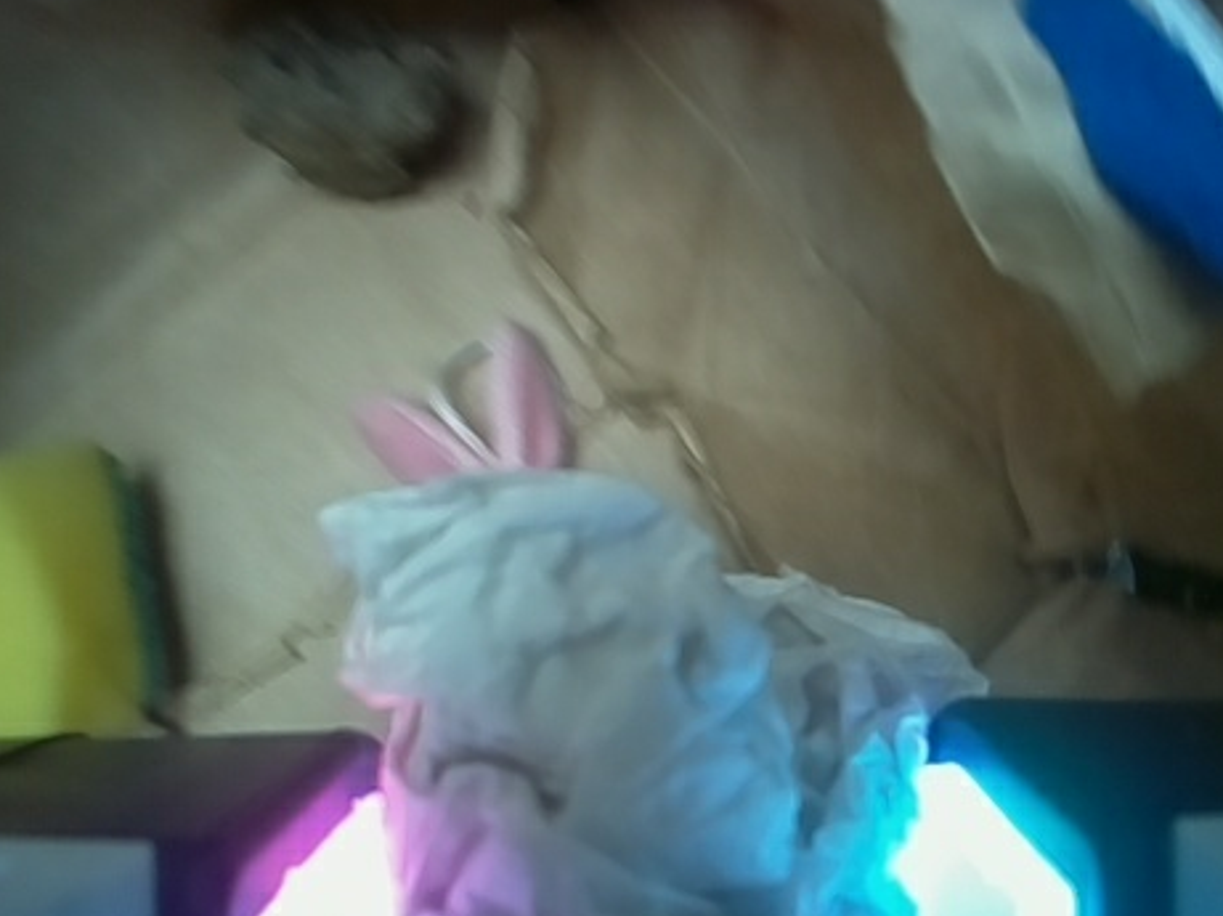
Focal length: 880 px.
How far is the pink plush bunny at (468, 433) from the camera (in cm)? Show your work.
Actual span ≈ 3.5 cm
Edges: (395, 475), (559, 382)
Span in the image = sqrt((559 - 395)^2 + (475 - 382)^2) = 189 px
Depth = focal length * actual span / span in the image = 880 * 3.5 / 189 = 16.3 cm
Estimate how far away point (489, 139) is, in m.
0.173
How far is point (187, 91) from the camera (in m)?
0.158
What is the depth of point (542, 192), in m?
0.167
